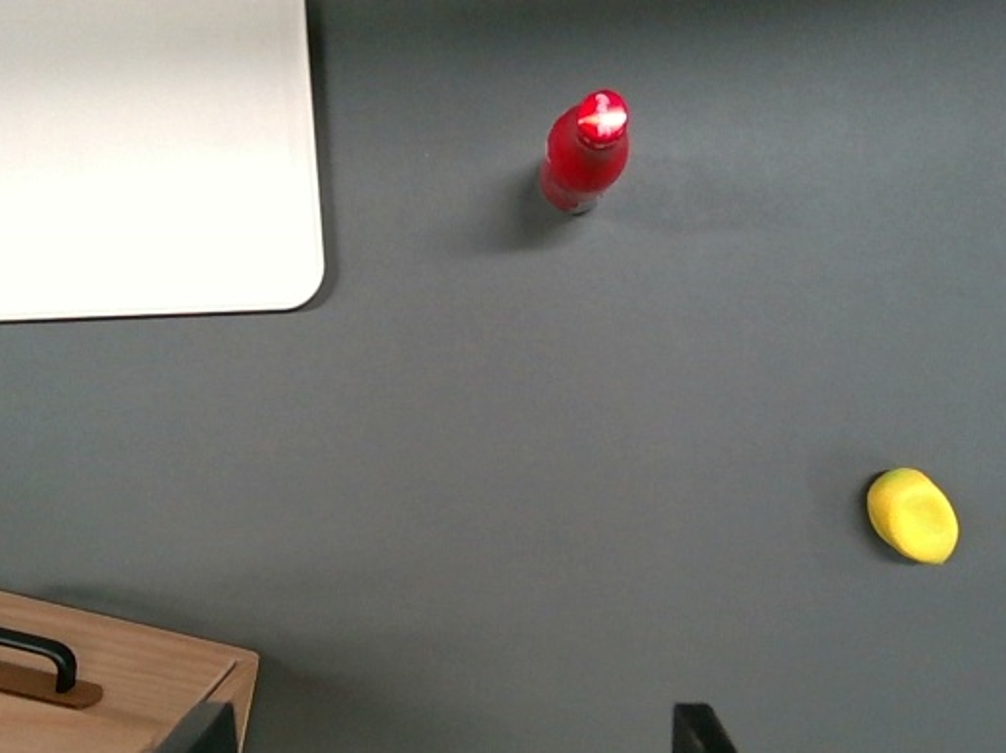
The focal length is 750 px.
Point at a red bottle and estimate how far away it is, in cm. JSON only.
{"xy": [588, 139], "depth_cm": 40.8}
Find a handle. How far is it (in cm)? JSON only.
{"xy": [56, 653], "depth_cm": 52.2}
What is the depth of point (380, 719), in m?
0.660
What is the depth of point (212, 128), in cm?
56.5
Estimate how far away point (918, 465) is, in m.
0.614
